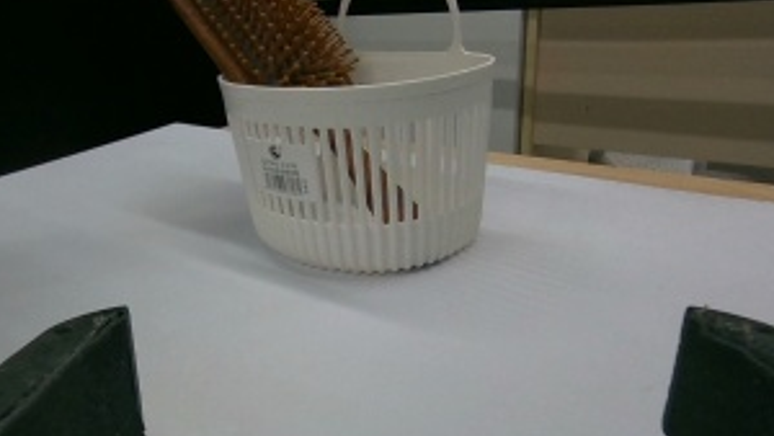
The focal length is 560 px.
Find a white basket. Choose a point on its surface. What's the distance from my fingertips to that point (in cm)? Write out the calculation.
Where the fingertips would meet: at (394, 323), depth ≈ 11.2 cm
White basket: at (359, 158), depth ≈ 27.6 cm
Ahead = object depth − fingertip depth = 27.6 − 11.2 = 16.4 cm
Right of the fingertips ≈ -0.4 cm
Down from the fingertips ≈ -7.2 cm
Total distance = √(ahead² + right² + down²) = √(16.4² + (-0.4)² + (-7.2)²) = 17.9 cm
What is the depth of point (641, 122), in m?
1.321
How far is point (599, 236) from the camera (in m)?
0.333
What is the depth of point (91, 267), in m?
0.355
